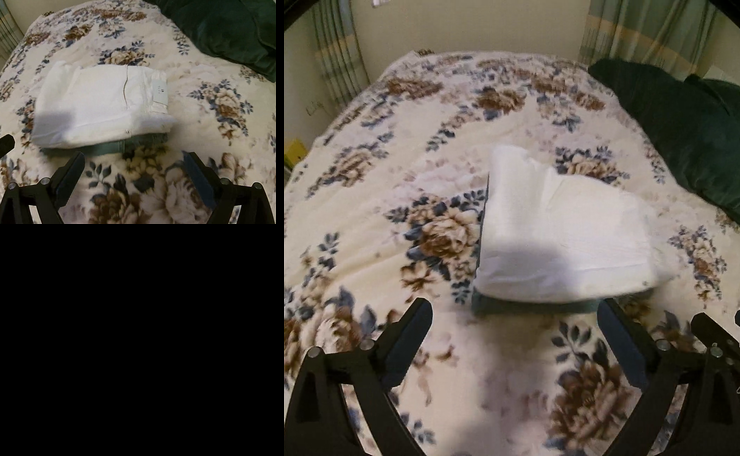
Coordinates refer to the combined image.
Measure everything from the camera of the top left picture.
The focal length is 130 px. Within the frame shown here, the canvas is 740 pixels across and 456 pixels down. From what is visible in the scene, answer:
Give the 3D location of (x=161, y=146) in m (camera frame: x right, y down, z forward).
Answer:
(0.048, 0.071, 0.266)

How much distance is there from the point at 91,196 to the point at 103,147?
11.0cm

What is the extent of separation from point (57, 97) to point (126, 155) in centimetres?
21.3

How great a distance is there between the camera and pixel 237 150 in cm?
24.7

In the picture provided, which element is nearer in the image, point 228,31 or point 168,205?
point 168,205

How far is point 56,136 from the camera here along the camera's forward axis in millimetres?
230

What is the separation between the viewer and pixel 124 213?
204mm

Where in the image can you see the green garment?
(118, 145)

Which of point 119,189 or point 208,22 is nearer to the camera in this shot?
point 119,189

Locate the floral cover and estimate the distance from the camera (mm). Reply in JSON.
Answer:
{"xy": [157, 196], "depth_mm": 219}

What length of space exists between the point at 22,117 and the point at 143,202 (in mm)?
418

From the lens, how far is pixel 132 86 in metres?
0.282

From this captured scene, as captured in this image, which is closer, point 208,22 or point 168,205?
point 168,205

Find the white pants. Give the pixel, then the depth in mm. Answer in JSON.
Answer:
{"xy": [101, 103], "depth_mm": 266}

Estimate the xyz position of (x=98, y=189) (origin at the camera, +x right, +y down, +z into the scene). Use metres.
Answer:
(-0.079, 0.157, 0.226)

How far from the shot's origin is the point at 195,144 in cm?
26.4

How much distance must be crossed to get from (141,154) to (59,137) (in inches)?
6.76

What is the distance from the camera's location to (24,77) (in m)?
0.362

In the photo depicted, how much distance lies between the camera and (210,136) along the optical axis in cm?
27.0

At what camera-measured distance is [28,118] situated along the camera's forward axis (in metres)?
0.297
